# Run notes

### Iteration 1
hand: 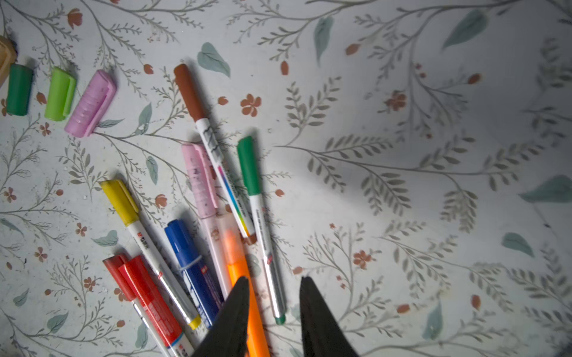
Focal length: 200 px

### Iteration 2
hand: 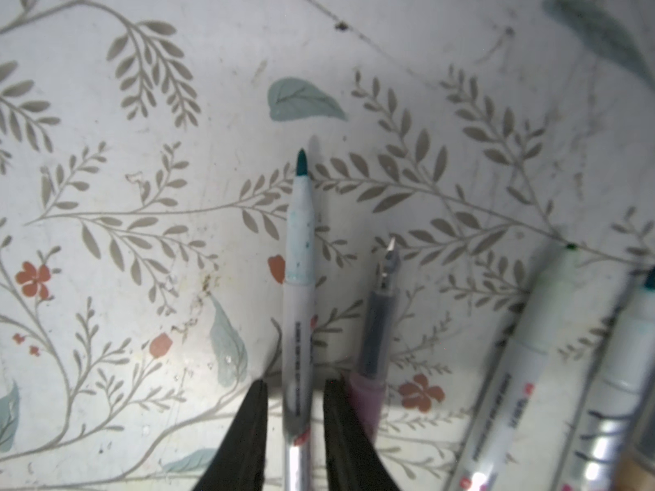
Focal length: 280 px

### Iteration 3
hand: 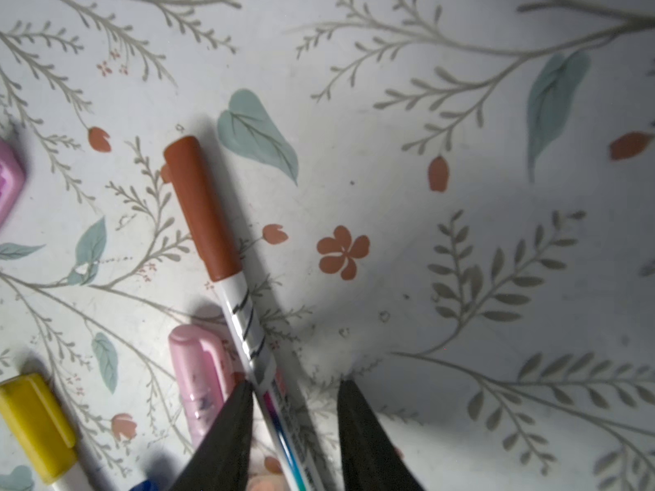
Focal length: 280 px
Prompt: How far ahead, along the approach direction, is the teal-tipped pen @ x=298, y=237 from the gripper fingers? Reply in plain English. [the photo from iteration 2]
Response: Roughly 1.3 centimetres.

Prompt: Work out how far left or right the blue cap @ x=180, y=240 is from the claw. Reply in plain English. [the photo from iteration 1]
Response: Looks like 7.4 centimetres to the left.

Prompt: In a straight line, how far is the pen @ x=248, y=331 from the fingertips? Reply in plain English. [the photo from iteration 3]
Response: 2.7 centimetres in a straight line.

